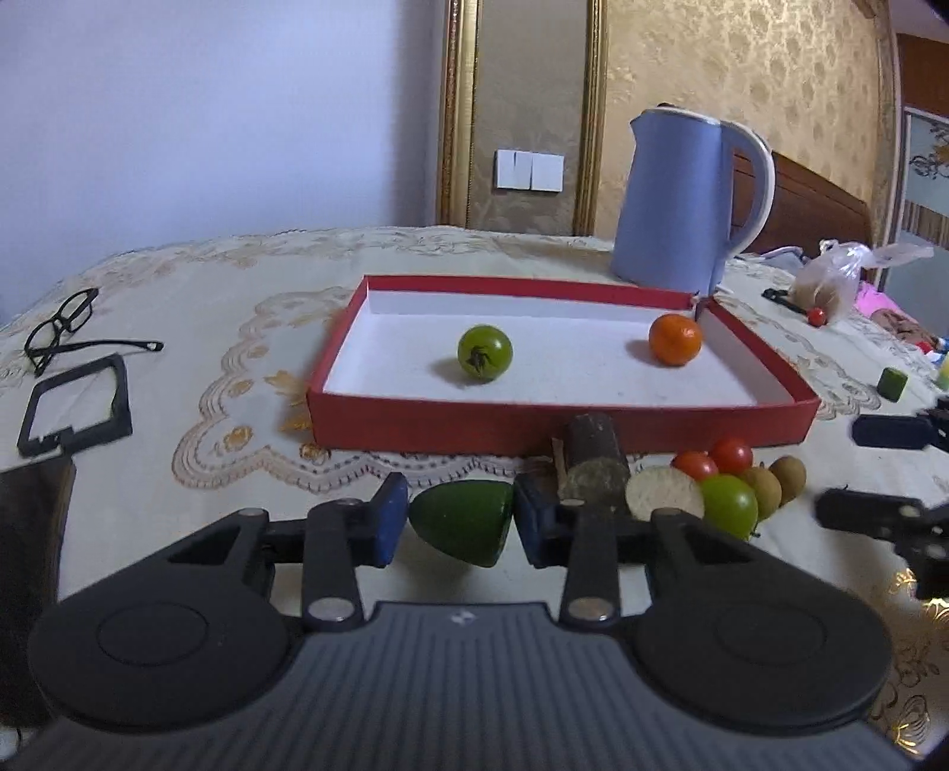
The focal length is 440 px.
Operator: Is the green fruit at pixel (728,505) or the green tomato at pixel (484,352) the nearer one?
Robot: It's the green fruit.
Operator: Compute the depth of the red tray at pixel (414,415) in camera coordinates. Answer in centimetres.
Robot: The depth is 20.5 centimetres.
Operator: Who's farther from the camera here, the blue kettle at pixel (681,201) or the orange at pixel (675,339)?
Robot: the blue kettle
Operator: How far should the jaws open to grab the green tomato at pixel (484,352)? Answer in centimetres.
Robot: 3.4 centimetres, roughly.
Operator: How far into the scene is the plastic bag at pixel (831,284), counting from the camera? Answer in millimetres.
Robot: Depth: 437 millimetres.
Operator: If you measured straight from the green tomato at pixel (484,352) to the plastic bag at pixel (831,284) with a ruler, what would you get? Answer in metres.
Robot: Estimated: 0.531 metres.
